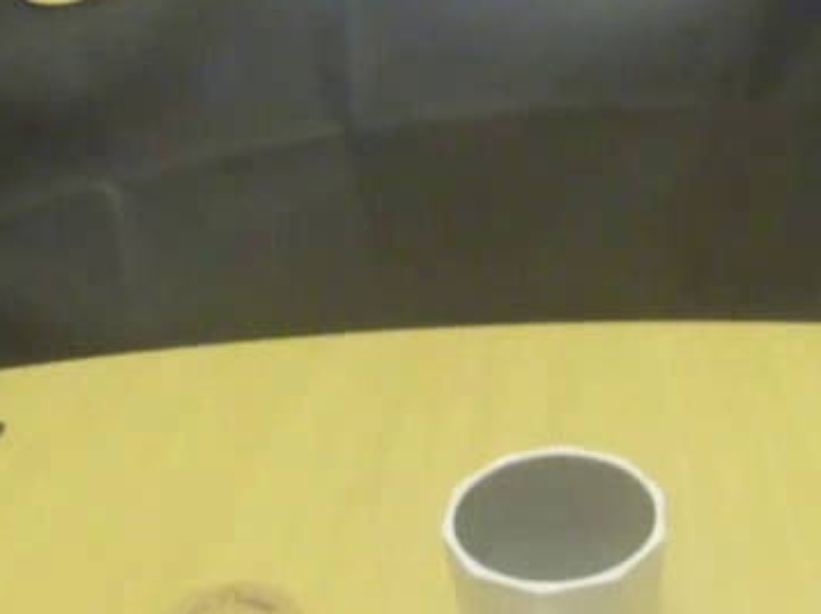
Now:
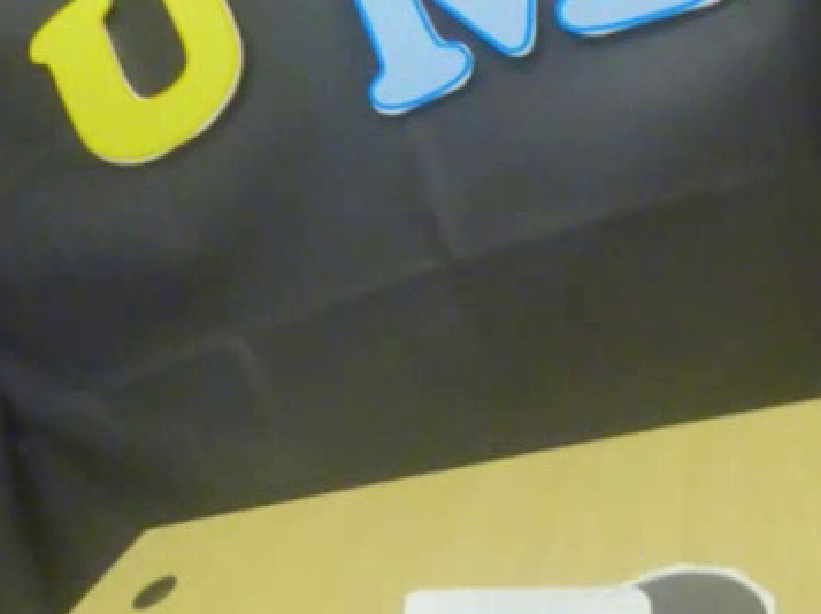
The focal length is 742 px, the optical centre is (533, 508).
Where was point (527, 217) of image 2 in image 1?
[440, 101]
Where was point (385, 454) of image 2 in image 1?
[234, 320]
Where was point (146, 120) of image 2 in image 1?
out of view
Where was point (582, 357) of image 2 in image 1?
[459, 247]
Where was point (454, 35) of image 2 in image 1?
out of view
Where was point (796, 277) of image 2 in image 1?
[695, 205]
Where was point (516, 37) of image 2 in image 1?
out of view
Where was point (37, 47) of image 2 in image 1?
out of view
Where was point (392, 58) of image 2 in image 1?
out of view
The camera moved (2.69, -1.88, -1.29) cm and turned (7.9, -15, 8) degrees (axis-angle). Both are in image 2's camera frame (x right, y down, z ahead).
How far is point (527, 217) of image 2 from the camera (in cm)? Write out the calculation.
Same point in image 1: (440, 101)
Lens distortion: too large to triangulate
Depth: about 61.2 cm
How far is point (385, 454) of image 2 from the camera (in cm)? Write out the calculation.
Same point in image 1: (234, 320)
Lens distortion: too large to triangulate
Depth: about 80.0 cm
